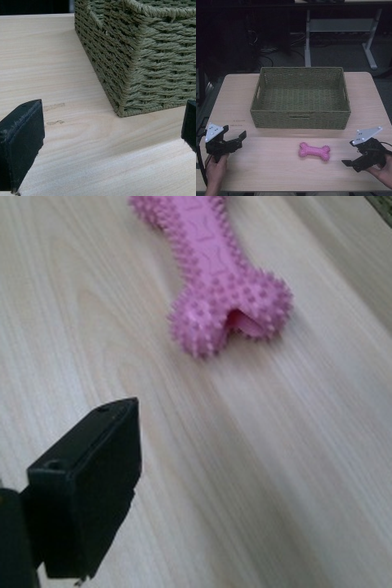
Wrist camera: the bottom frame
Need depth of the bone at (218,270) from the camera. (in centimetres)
16.2
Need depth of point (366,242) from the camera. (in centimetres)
19.2
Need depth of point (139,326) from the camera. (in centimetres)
19.0
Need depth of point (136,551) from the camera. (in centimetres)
15.4
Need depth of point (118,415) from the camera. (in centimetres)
8.8
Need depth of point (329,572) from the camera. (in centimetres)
14.2
